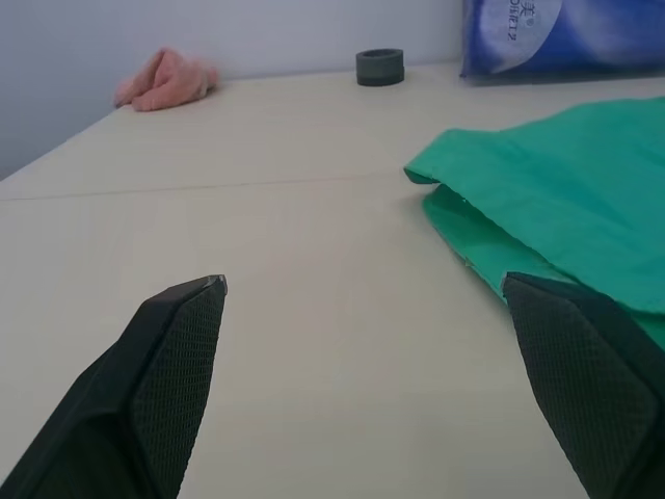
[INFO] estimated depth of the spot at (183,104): 56.7 cm
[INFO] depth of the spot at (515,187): 22.9 cm
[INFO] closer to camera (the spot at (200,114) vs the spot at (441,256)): the spot at (441,256)
